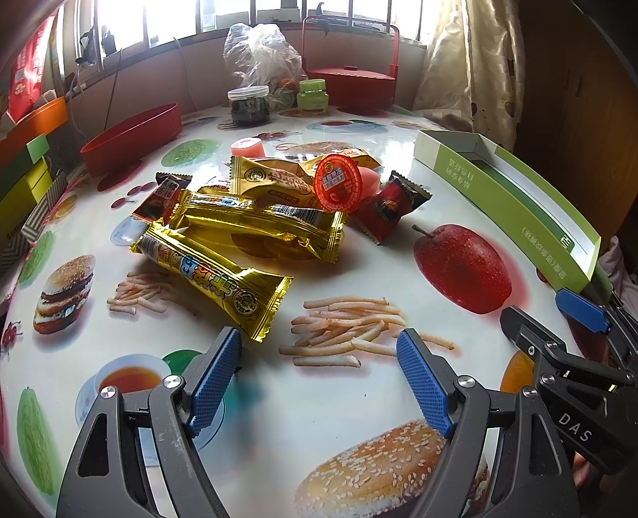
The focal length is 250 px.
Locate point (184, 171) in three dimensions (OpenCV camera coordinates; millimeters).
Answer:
(-155, -113, 241)

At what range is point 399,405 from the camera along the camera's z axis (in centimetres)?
10.0

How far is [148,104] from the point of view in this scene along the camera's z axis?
1.339 ft

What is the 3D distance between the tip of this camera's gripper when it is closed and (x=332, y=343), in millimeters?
13

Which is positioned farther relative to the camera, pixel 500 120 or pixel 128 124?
pixel 500 120

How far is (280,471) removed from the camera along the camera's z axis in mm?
79

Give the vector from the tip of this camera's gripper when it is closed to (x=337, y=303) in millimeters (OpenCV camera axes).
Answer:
(12, -15, 6)

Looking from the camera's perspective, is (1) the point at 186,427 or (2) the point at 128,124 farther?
(2) the point at 128,124

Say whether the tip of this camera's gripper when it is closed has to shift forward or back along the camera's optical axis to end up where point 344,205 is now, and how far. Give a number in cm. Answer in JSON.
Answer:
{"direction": "forward", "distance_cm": 4.1}

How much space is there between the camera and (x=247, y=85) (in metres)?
0.362

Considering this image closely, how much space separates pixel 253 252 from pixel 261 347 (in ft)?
0.220

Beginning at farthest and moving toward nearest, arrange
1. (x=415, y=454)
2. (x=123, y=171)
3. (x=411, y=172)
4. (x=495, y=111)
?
(x=495, y=111) → (x=123, y=171) → (x=411, y=172) → (x=415, y=454)

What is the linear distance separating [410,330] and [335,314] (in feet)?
0.140

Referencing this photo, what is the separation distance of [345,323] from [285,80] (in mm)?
493

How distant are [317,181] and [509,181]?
28.7cm

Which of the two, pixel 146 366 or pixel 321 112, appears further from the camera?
pixel 321 112

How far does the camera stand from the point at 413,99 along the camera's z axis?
2.163ft

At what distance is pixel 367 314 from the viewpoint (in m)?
0.132

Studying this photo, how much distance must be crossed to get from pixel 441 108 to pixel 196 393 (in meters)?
0.909

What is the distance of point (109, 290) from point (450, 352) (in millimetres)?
234

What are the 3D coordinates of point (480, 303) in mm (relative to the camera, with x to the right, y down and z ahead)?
(108, 23, 135)

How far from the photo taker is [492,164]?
0.277 metres

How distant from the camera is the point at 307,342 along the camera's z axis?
0.401ft

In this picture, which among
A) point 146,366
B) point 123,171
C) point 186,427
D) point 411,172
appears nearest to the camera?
point 186,427

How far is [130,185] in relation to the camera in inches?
9.17

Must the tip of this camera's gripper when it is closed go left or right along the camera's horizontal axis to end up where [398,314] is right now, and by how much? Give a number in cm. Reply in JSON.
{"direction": "right", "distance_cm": 4.7}

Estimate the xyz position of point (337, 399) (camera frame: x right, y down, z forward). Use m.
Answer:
(0.010, 0.061, 0.103)
